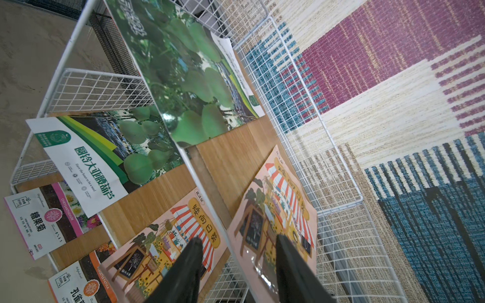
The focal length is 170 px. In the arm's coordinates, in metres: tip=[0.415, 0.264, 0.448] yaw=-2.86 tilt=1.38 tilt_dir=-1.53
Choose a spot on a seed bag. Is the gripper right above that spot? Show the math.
Seed bag: at (278, 207)
Spot straight below the gripper: (107, 284)
Gap right in the picture ≈ 0.069 m
Gap up in the picture ≈ 0.054 m
Picture right, in the arm's axes = (cos(yaw), sin(yaw)) = (cos(-2.86), sin(-2.86)) = (-0.961, -0.278)
Picture up, in the arm's axes = (-sin(yaw), cos(yaw)) = (0.278, -0.961)
Move = gap right × picture right + gap up × picture up = 0.069 × (-0.961, -0.278) + 0.054 × (0.278, -0.961) = (-0.051, -0.071) m
New position = tip + move = (0.415, 0.264) + (-0.051, -0.071) = (0.364, 0.193) m
Length of the move = √((-0.051)² + (-0.071)²) = 0.087 m
Lined up (within 0.02 m)? 0.087 ≥ 0.02, so no
